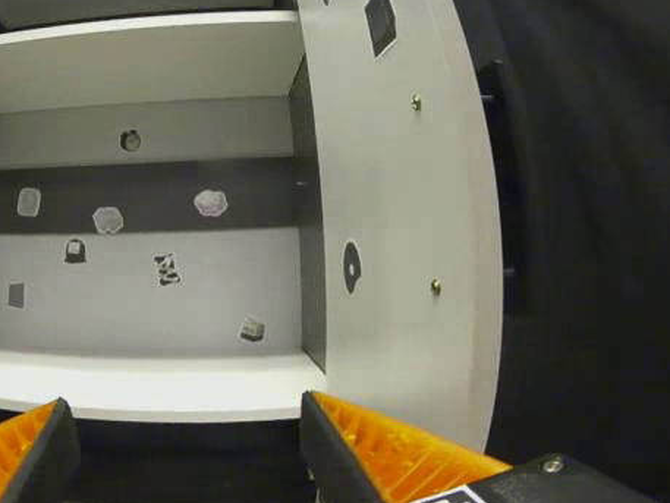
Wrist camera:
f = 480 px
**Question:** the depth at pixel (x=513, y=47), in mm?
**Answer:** Pixel (x=513, y=47) appears at a camera distance of 1050 mm.

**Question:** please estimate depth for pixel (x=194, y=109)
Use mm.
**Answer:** In camera coordinates, pixel (x=194, y=109) has a depth of 690 mm.

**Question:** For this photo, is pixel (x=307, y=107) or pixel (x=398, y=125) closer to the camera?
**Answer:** In this photo, of pixel (x=307, y=107) and pixel (x=398, y=125), the one closer to the camera is pixel (x=398, y=125).

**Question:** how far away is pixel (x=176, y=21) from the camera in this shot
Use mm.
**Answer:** Along the camera's viewing axis, pixel (x=176, y=21) is 440 mm out.

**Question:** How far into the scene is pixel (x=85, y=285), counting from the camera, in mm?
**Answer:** The range from the camera to pixel (x=85, y=285) is 654 mm.

